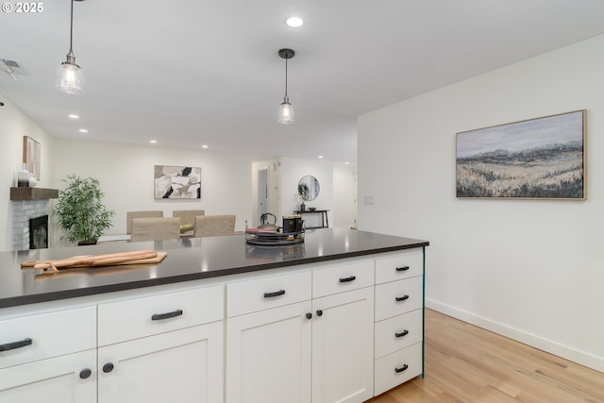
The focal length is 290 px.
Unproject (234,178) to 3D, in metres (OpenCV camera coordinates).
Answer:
(-1.81, -0.61, 7.64)

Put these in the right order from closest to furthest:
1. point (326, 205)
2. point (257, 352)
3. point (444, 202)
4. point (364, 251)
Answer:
point (257, 352)
point (364, 251)
point (444, 202)
point (326, 205)

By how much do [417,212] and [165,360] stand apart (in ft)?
9.43

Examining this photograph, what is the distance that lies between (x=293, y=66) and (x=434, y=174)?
184cm

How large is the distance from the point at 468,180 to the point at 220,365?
8.66 ft

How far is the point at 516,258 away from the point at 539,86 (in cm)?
142

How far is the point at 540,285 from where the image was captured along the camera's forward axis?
2.31m

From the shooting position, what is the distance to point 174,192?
6770 mm

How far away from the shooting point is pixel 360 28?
1909 millimetres

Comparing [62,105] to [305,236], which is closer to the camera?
[305,236]

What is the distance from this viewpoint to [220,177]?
24.4ft

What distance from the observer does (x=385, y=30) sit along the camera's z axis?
1928 mm

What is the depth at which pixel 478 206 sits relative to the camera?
271 centimetres

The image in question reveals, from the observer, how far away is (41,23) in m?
1.86

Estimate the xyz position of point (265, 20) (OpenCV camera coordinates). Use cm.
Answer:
(-23, -116, 182)

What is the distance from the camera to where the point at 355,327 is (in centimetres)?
158

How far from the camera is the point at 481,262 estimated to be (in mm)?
2678

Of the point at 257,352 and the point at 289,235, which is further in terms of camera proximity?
the point at 289,235

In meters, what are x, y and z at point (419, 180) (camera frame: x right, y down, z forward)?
(1.33, -0.23, 3.23)

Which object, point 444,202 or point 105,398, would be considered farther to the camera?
point 444,202

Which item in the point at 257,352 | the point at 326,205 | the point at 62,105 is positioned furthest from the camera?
the point at 326,205

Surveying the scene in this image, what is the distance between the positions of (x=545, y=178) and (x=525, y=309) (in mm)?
1090

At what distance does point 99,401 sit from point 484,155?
10.1 feet
